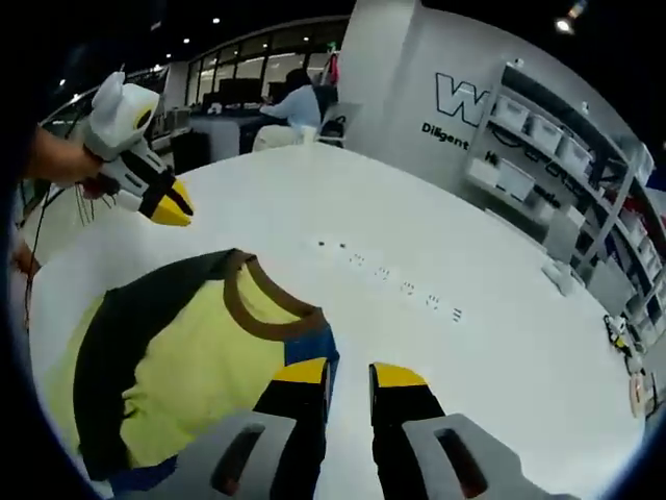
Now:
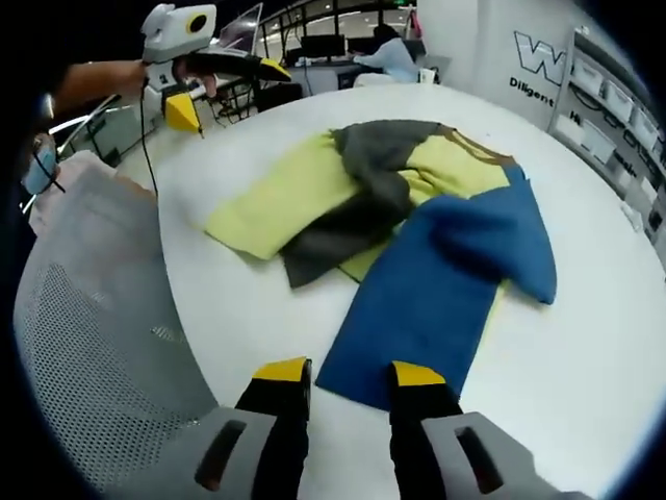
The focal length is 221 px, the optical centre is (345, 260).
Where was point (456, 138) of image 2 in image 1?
[239, 283]
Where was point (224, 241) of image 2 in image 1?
out of view
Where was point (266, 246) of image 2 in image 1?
out of view
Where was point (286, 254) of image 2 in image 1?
out of view
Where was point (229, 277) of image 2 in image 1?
out of view
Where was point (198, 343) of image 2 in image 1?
out of view
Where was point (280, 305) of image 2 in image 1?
out of view
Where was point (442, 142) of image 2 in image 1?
[209, 301]
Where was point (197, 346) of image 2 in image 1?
out of view
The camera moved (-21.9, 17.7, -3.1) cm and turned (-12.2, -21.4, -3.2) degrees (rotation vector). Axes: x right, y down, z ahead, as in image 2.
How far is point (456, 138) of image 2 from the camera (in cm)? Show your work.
Match in image 1: (239, 283)
Lens distortion: too large to triangulate
Estimated depth ≈ 30.0 cm
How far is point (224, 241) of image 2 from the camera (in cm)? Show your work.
Match in image 1: out of view, so can't triangulate
Estimated depth ≈ 19.0 cm
